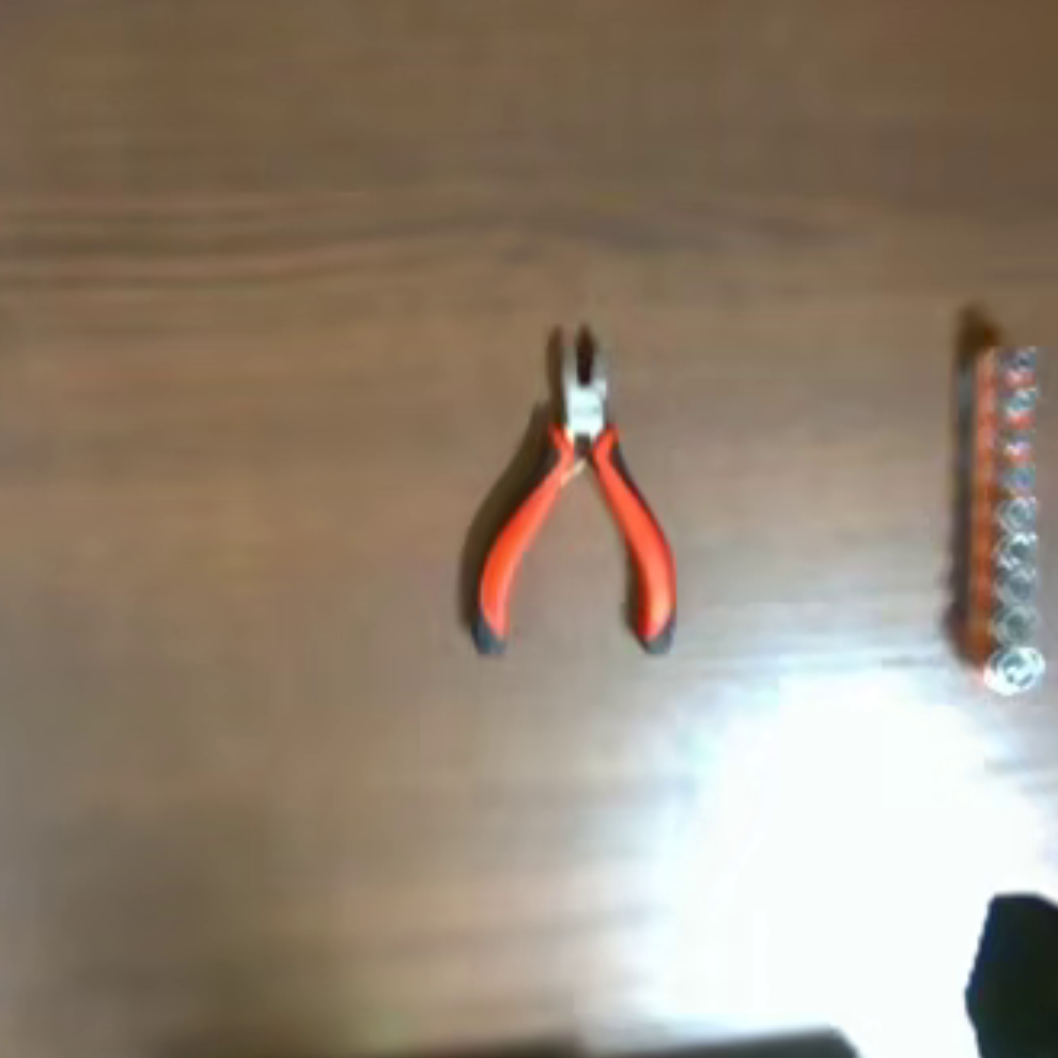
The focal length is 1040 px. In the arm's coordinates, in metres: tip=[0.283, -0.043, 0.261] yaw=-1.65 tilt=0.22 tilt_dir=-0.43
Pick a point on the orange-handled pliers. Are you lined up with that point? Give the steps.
Orange-handled pliers: pixel (581, 434)
Going straight down, the gripper lands at: (407, 486)
Error right in the image ≈ 0.059 m
Error up in the image ≈ 0.019 m
Image right, in the arm's axes = (cos(yaw), sin(yaw)) = (cos(-1.65), sin(-1.65)) = (-0.079, -0.997)
Image up, in the arm's axes = (-sin(yaw), cos(yaw)) = (0.997, -0.079)
Move = error right × image right + error up × image up = 0.059 × (-0.079, -0.997) + 0.019 × (0.997, -0.079) = (0.014, -0.060) m
Target = tip + move = (0.283, -0.043) + (0.014, -0.060) = (0.297, -0.103) m
Length of the move = √(0.014² + (-0.060)²) = 0.062 m
Lined up (within 0.02 m)? 0.062 ≥ 0.02, so no
